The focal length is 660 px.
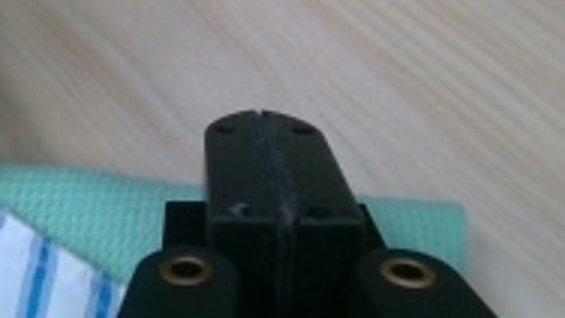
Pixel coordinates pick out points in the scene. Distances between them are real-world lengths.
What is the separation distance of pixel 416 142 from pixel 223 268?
12.3cm

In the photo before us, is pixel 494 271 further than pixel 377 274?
Yes

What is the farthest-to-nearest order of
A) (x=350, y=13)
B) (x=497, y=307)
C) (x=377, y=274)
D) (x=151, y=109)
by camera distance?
(x=350, y=13) → (x=151, y=109) → (x=497, y=307) → (x=377, y=274)

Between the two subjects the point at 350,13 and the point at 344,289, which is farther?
the point at 350,13

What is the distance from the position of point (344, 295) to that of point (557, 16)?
0.16 m

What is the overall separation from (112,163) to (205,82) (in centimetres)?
3.6

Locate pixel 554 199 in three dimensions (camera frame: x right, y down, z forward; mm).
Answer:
(67, 10, 176)

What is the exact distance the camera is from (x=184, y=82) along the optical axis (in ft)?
0.62

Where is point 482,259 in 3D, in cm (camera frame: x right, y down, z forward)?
(4.7, 2.4, 16.7)

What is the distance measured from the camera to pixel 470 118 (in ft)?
0.61

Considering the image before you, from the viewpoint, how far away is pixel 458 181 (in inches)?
6.96

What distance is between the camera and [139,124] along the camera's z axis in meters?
0.18

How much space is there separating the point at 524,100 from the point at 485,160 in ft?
0.08

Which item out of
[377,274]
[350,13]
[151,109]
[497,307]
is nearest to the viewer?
[377,274]

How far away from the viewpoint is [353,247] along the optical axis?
0.07 metres

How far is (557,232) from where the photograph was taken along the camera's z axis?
171mm

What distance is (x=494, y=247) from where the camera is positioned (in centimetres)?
16.9

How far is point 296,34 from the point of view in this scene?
0.20 m

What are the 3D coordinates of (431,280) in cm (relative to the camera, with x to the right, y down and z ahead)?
(1.5, 1.2, 6.9)

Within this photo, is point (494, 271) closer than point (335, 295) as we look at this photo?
No

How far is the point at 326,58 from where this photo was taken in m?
0.19

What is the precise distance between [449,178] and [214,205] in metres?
0.11
